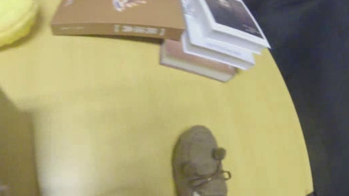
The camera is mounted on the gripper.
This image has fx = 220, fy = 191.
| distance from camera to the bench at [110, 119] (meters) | 0.36 |
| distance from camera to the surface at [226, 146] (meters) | 0.43 |
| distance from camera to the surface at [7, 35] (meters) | 0.31 |
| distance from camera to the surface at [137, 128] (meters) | 0.37 |
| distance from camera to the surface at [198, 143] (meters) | 0.34 |
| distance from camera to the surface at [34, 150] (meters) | 0.28 |
